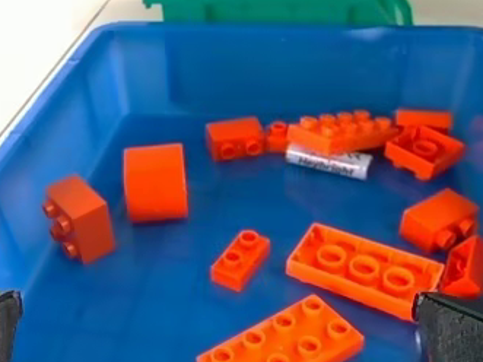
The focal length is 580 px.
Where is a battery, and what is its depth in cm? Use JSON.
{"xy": [350, 165], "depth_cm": 30.2}
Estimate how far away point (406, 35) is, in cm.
31.5
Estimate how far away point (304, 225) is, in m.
0.285
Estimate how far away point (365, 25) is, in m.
0.321
